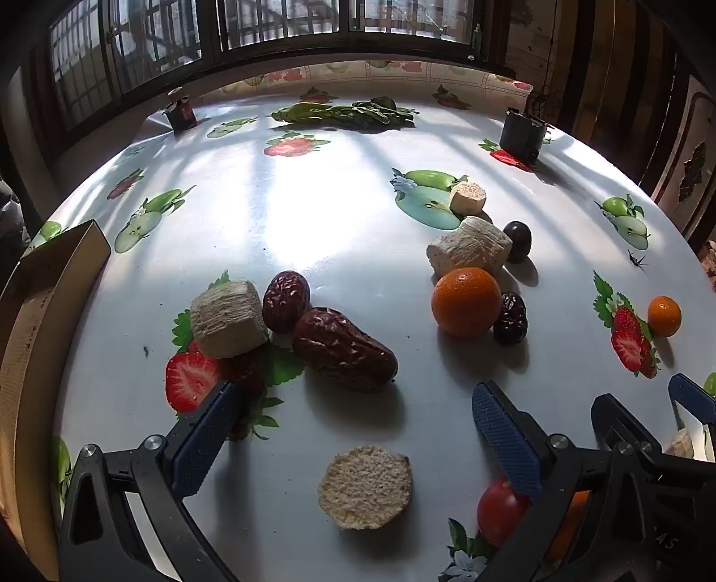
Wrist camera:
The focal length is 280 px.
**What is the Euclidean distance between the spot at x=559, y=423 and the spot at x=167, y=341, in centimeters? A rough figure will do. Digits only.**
21

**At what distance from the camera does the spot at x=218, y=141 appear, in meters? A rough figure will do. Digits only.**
0.31

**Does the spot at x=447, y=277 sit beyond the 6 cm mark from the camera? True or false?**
true

